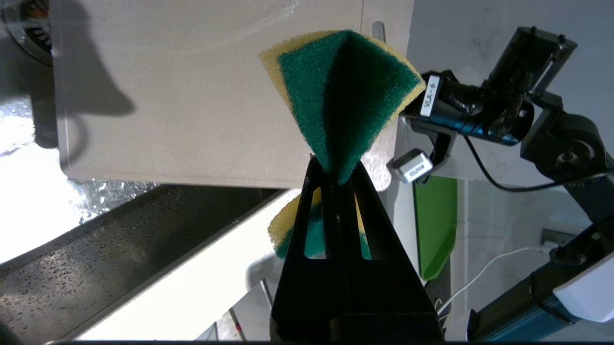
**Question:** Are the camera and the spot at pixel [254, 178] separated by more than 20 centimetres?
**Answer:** yes

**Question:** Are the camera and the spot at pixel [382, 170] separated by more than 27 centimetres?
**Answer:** yes

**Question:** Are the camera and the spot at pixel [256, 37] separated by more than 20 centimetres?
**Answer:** yes

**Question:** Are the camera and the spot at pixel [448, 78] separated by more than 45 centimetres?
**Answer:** no

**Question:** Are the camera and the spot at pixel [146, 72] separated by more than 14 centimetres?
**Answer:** yes

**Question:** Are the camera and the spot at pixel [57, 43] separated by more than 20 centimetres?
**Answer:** yes

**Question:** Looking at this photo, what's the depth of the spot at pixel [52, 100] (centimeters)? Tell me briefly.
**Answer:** 41.4 centimetres or so.

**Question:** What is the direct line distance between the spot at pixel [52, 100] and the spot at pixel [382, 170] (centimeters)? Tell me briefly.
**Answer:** roughly 44.6 centimetres

